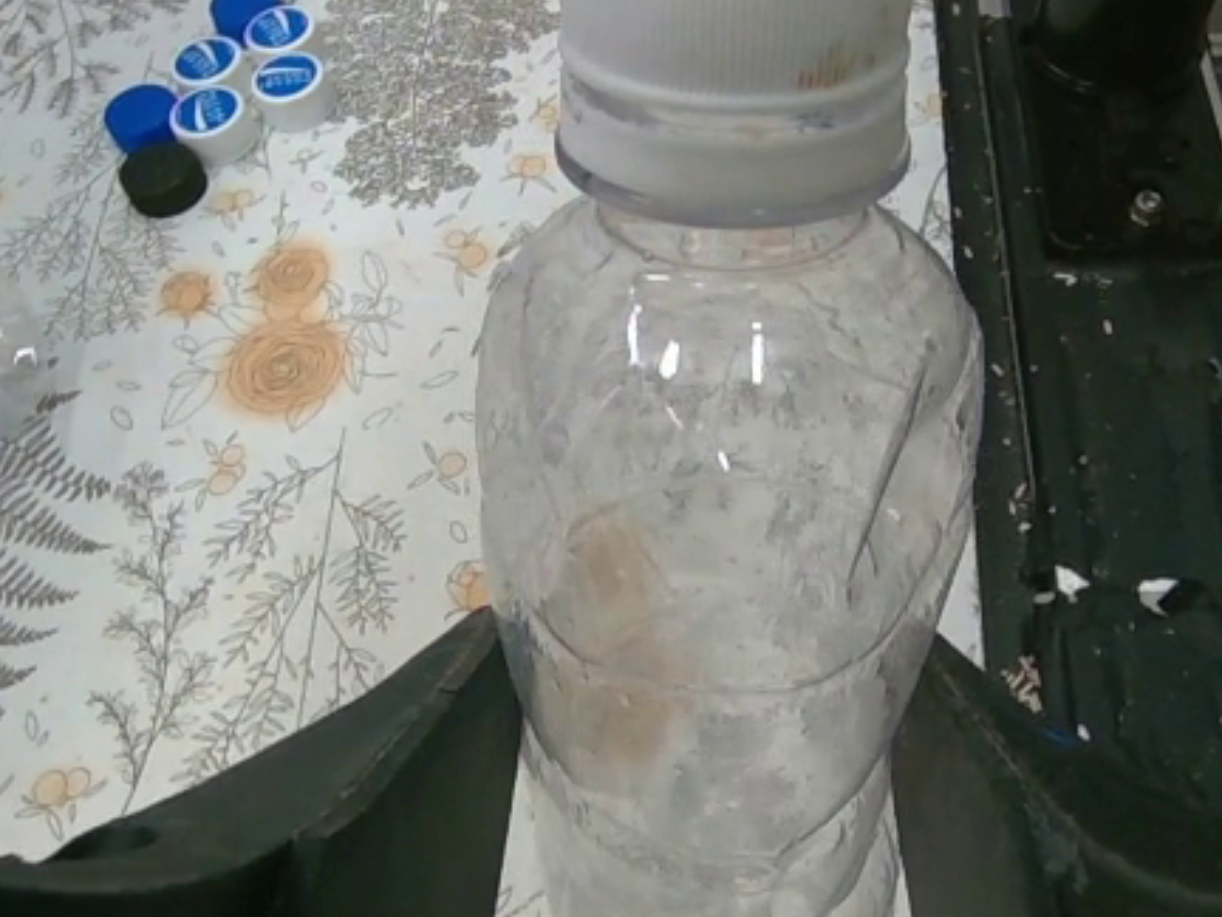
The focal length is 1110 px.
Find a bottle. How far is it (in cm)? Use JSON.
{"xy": [728, 406], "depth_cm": 10.5}
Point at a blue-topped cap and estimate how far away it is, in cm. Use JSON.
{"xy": [239, 1], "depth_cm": 47.0}
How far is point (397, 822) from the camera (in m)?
0.094
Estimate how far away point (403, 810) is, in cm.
9.6
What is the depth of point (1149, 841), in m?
0.076
